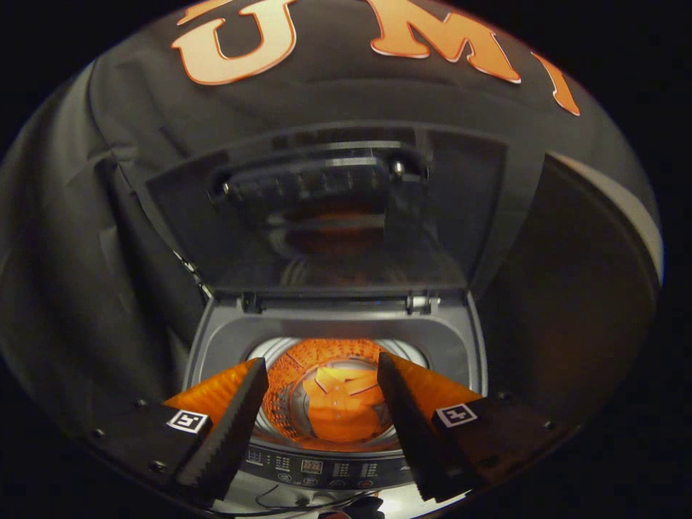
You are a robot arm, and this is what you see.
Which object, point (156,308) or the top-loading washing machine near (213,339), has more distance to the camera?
Point (156,308) is deeper.

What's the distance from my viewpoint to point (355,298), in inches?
11.7 inches from the camera.

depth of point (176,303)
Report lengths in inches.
Looks like 25.4 inches.

